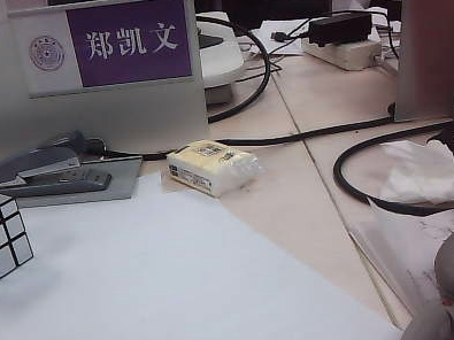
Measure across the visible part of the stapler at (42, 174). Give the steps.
Real size ≈ 5.3 cm
Endpoints: (40, 143), (45, 195)
Apparent size = √((45 - 40)² + (195 - 143)²) = 52 px
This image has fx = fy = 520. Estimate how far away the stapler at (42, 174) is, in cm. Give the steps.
Depth = focal length · real size / apparent size = 520 · 5.3 / 52 = 53.0 cm
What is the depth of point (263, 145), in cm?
57.8
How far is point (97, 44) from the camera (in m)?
0.547
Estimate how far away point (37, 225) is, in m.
0.494
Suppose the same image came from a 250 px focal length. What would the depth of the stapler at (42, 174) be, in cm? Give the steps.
Depth = focal length · real size / apparent size = 250 · 5.3 / 52 = 25.5 cm
